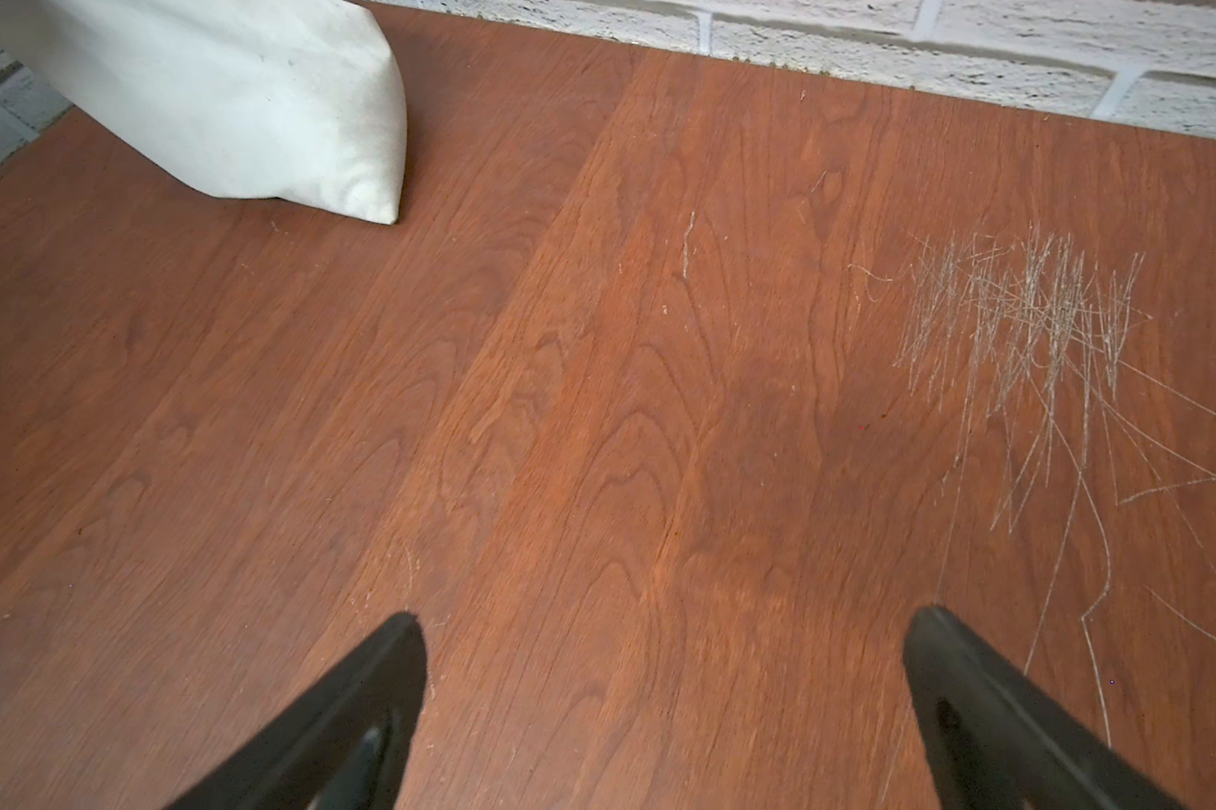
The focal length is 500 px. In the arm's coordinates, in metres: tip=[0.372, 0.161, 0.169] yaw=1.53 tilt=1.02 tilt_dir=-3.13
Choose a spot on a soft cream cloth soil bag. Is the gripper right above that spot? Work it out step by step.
Soft cream cloth soil bag: pixel (239, 73)
Going straight down, the gripper lands at: (703, 667)
Offset right in the image ≈ -0.292 m
Offset up in the image ≈ 0.308 m
Image right, in the arm's axes = (cos(yaw), sin(yaw)) = (cos(1.53), sin(1.53)) = (0.041, 0.999)
Image up, in the arm's axes = (-sin(yaw), cos(yaw)) = (-0.999, 0.041)
Move = offset right × image right + offset up × image up = -0.292 × (0.041, 0.999) + 0.308 × (-0.999, 0.041) = (-0.320, -0.279) m
Goal = tip + move = (0.372, 0.161) + (-0.320, -0.279) = (0.052, -0.118) m
Length of the move = √((-0.320)² + (-0.279)²) = 0.425 m
Lined up (within 0.02 m)? 0.425 ≥ 0.02, so no
